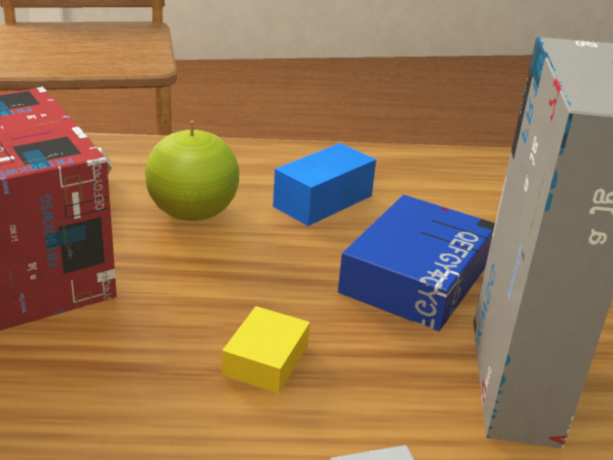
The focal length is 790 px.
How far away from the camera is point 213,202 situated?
1.726ft

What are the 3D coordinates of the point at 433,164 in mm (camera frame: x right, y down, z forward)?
(104, -53, 652)

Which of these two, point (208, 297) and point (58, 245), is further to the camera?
point (208, 297)

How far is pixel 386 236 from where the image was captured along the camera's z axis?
0.492 m

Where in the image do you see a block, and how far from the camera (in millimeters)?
(323, 183), 548 millimeters

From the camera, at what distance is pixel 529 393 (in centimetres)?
37.6

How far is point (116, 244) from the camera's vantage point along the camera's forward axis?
520mm

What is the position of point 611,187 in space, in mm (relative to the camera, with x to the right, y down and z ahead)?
(120, -17, 318)

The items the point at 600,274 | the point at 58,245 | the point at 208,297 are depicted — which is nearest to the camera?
the point at 600,274

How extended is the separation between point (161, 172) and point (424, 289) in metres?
0.188

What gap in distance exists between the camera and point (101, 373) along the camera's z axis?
41.3 centimetres

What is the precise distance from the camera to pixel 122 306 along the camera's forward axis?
46.3 centimetres

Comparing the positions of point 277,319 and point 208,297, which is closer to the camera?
point 277,319

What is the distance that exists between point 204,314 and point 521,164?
0.197 meters

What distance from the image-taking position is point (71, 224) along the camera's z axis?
42.9 cm

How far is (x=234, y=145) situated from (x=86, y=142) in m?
0.235

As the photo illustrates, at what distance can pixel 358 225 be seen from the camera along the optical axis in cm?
56.1

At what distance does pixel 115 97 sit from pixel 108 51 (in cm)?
97.0
